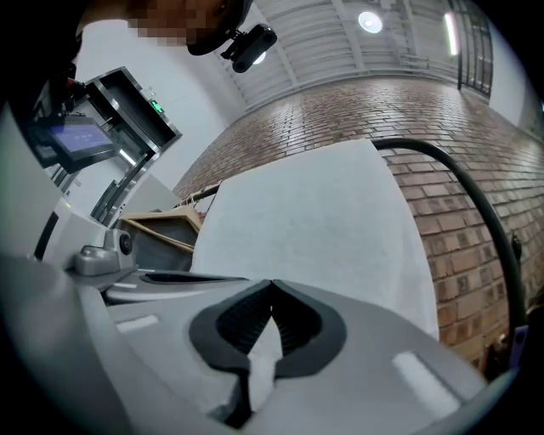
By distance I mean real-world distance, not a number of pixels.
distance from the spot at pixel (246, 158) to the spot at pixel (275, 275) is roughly 98.7 centimetres
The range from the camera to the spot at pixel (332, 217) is 15.5 centimetres.
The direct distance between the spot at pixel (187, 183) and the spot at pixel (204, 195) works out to 131.3 centimetres.
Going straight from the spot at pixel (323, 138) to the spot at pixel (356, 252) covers 78.0 centimetres.
